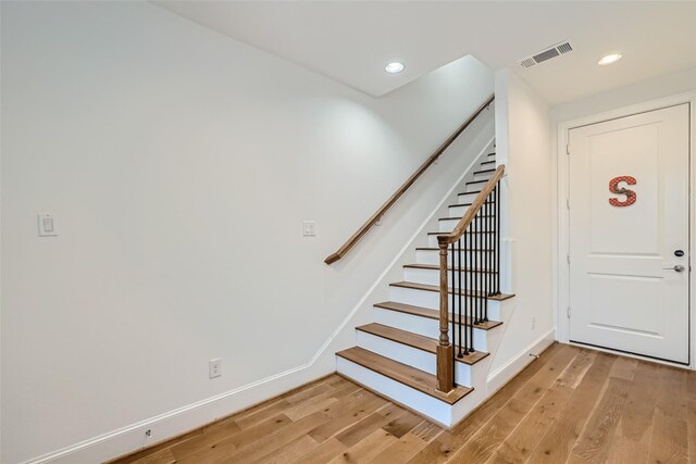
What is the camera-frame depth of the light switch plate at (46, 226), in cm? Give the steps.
Edges: (47, 213), (47, 236)
True size parallel to the image plane: about 10.7 cm
Apparent size = 236 - 213 = 23 px
Focal length: about 320 px
Distance = focal length * true size / apparent size = 320 * 10.7 / 23 = 148.9 cm
